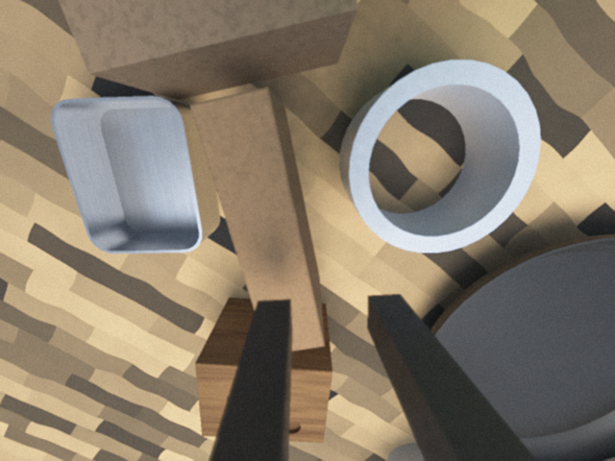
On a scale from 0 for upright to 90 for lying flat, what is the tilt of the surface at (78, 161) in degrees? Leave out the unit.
0

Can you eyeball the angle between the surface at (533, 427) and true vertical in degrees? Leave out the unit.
90

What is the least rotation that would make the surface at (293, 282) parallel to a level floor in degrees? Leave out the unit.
0

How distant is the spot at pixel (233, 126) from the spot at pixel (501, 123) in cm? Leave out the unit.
13.5

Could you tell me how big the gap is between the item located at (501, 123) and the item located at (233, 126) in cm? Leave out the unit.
2.8

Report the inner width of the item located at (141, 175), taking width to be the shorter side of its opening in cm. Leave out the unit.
6.8

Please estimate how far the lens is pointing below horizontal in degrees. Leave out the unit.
71

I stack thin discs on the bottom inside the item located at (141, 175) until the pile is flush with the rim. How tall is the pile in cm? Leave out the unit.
3.3

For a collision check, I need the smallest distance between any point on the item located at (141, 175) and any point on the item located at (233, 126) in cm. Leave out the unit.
2.2

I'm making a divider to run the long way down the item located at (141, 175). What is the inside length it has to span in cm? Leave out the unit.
8.6

